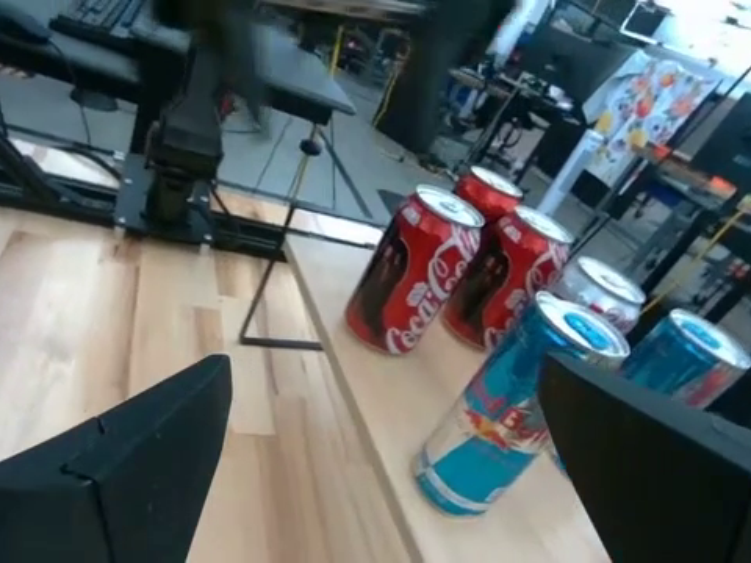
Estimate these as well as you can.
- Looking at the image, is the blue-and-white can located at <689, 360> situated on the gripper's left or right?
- right
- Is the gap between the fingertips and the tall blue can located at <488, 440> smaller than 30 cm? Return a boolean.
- true
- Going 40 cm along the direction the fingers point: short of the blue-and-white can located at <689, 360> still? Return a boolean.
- false
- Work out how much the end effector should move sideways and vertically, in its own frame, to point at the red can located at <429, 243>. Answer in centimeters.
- right 4.8 cm and down 4.0 cm
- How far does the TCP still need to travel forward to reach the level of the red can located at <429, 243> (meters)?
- 0.239 m
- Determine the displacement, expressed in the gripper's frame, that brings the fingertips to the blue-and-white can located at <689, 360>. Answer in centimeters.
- right 20.0 cm, down 9.5 cm and forward 17.5 cm
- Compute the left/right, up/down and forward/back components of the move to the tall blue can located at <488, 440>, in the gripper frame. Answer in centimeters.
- right 6.6 cm, down 11.5 cm and forward 12.6 cm
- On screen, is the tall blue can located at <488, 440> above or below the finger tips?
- below
